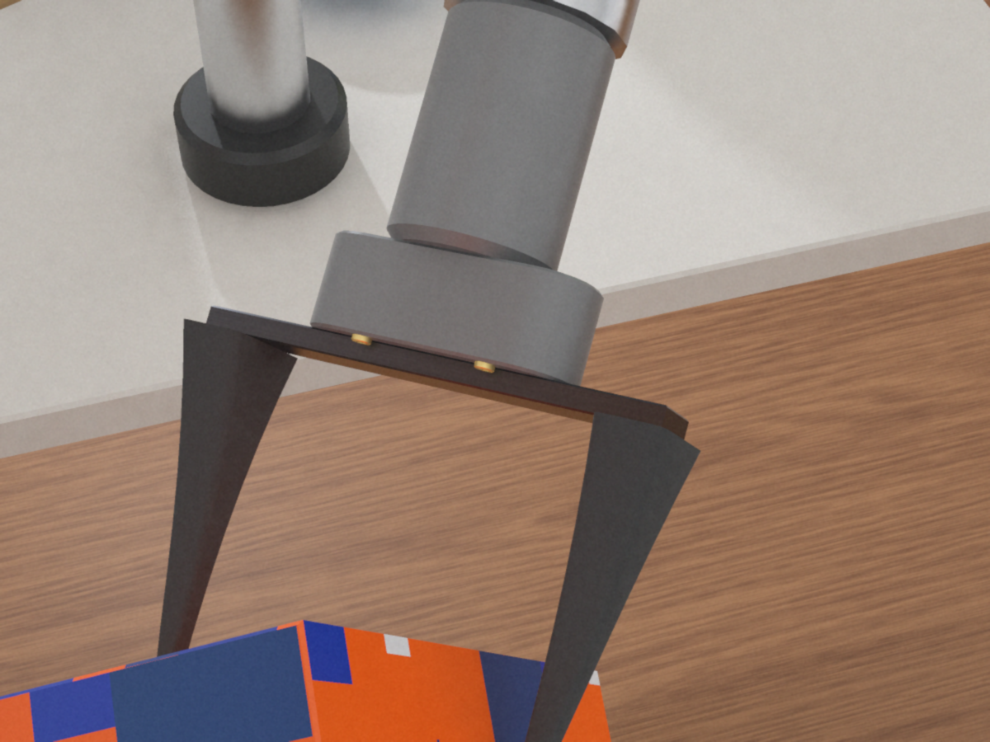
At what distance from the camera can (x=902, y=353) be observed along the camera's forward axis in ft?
5.47

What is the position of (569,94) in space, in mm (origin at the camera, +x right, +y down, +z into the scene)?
(18, -67, 429)

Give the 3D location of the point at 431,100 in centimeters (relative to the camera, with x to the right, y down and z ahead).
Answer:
(-1.6, -6.7, 43.5)

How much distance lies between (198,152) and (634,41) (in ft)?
0.80

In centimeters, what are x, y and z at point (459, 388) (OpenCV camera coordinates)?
(-0.9, 0.4, 43.5)

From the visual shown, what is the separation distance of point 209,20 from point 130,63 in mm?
144

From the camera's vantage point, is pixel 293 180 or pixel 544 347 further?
pixel 293 180

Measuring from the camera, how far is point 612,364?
1657 millimetres

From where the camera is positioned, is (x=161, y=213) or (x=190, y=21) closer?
(x=161, y=213)

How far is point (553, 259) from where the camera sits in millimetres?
433

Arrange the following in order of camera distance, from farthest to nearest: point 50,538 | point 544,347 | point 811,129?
1. point 50,538
2. point 811,129
3. point 544,347

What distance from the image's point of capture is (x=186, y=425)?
0.45 metres

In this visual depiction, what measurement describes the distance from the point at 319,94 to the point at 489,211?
442 mm

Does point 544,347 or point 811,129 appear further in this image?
point 811,129

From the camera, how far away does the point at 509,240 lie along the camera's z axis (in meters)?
0.42

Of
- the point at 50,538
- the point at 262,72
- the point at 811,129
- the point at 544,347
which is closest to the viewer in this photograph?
the point at 544,347

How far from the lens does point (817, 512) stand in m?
1.55

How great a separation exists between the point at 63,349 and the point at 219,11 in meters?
0.17

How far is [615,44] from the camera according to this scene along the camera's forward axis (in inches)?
17.54

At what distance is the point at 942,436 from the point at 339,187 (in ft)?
2.96

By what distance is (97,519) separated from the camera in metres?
1.54

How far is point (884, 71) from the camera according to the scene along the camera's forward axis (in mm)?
912

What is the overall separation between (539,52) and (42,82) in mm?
539
